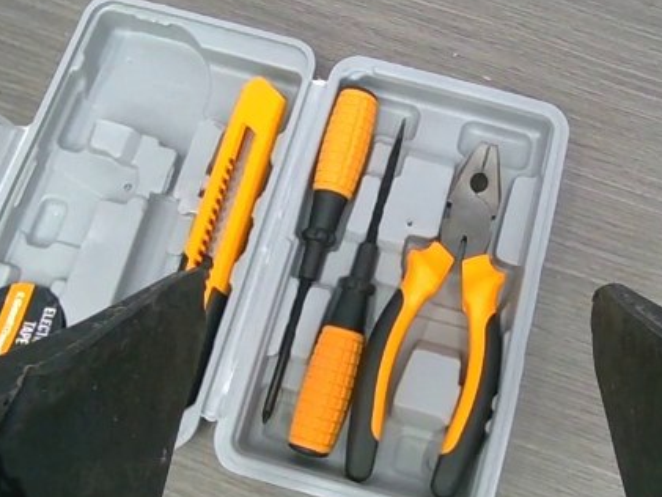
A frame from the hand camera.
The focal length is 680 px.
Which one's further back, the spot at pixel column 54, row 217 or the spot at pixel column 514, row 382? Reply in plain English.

Farther: the spot at pixel column 54, row 217

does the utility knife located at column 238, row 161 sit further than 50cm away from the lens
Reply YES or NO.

NO

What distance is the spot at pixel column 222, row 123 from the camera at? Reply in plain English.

Looks like 34.8cm.

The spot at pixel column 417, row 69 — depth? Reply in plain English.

35.4cm, roughly.

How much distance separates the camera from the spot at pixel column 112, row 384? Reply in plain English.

It's roughly 11.1cm from the lens.

